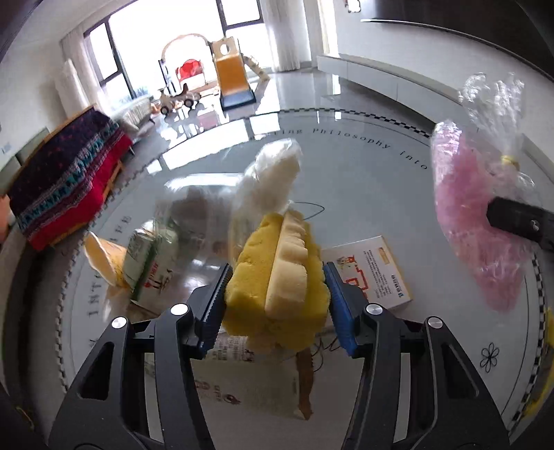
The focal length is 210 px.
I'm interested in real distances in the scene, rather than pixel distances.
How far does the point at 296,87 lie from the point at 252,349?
8.513 feet

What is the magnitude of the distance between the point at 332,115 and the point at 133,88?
3713 mm

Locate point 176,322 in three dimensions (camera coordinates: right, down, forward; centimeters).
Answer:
(-3.9, 3.8, 6.8)

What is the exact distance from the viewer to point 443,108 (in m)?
0.728

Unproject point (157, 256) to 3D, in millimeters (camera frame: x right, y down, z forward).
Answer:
(-96, 27, 149)

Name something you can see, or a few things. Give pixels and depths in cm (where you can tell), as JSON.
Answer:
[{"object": "round table", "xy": [456, 314]}, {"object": "yellow sponge", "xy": [277, 277], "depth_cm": 9.7}]

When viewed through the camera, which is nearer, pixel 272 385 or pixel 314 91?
pixel 272 385

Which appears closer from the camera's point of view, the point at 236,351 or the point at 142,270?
the point at 236,351

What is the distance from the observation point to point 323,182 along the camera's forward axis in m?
0.294

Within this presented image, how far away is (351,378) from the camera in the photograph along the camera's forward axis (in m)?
0.135

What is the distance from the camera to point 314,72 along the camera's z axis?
2671 mm

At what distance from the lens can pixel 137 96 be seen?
248.6cm

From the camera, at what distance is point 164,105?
7.136 ft

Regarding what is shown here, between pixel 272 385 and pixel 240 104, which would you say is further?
pixel 240 104

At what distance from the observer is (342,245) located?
22.2 cm

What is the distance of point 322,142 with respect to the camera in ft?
1.192

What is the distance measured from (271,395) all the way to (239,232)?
117 mm

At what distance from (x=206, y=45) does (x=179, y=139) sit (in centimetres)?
176.1
